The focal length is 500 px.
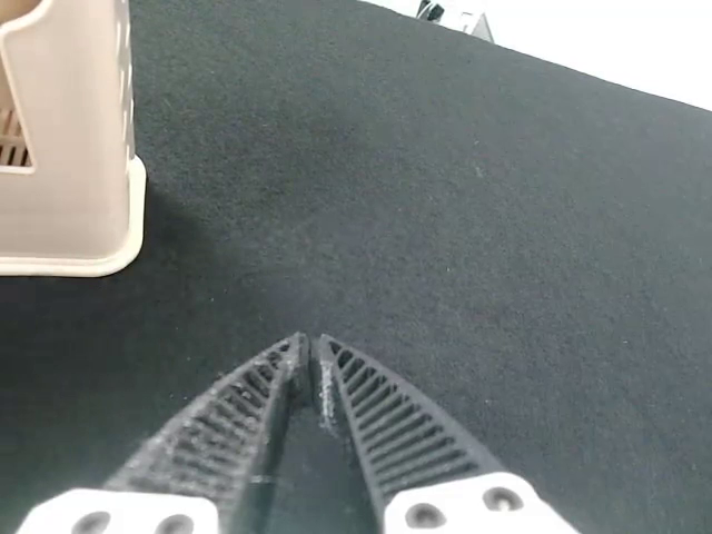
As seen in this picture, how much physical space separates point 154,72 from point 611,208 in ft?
0.912

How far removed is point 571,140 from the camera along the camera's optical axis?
34.7cm

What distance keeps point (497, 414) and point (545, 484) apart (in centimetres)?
3.1

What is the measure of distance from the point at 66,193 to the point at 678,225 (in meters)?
0.343

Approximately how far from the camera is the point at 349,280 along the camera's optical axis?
229 millimetres

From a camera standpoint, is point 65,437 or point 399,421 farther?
point 65,437

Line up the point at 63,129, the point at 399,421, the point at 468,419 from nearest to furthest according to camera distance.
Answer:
the point at 399,421 < the point at 63,129 < the point at 468,419

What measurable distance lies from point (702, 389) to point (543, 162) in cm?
15.5

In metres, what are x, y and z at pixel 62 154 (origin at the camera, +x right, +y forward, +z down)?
(-0.086, 0.152, -0.032)

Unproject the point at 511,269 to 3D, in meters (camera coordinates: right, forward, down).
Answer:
(0.083, 0.260, 0.005)

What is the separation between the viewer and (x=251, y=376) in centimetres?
11.3

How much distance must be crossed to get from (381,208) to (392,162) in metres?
0.036

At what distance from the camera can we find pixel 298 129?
0.275 m

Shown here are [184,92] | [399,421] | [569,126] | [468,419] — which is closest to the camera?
[399,421]

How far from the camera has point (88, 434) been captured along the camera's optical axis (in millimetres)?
168

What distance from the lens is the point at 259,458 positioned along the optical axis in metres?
0.090

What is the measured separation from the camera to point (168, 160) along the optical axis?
239 millimetres

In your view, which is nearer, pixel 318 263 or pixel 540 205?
pixel 318 263

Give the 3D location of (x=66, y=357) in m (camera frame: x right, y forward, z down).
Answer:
(-0.100, 0.179, 0.034)

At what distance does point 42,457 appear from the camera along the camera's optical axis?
0.529 ft

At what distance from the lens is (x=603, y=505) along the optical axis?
204 mm

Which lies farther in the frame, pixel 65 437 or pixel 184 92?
pixel 184 92

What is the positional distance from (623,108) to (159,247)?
0.358m
